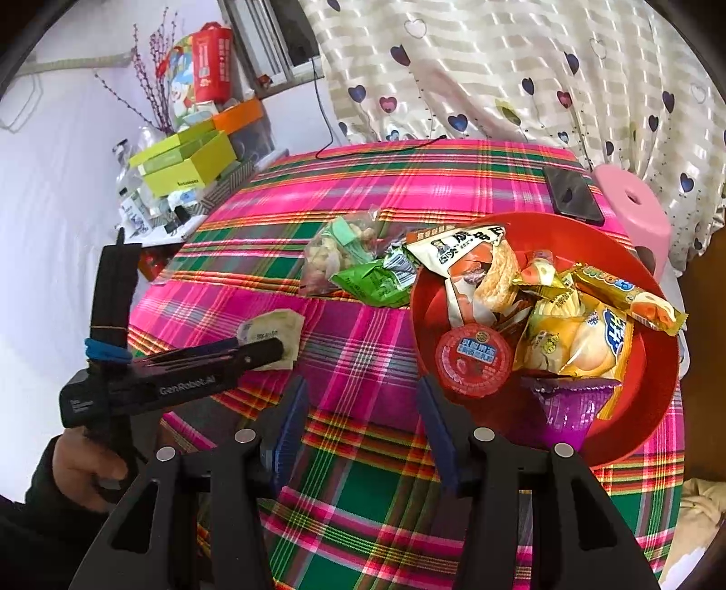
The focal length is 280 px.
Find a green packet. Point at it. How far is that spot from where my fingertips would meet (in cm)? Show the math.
Where the fingertips would meet: pixel (364, 385), depth ≈ 12.9 cm
Green packet: pixel (381, 283), depth ≈ 23.3 cm
Forward = object depth − fingertip depth = 23.3 − 12.9 = 10.4 cm
Right of the fingertips ≈ 1.5 cm
Down from the fingertips ≈ -5.7 cm
Total distance = √(forward² + right² + down²) = √(10.4² + 1.5² + (-5.7)²) = 12.0 cm
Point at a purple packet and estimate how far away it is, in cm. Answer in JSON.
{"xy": [571, 402], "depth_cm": 11.0}
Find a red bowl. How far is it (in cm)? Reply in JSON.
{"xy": [522, 226], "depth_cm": 22.3}
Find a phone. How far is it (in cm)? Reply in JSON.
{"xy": [571, 195], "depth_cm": 29.2}
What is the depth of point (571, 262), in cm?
22.0
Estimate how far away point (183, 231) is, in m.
0.57
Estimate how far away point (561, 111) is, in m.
0.42
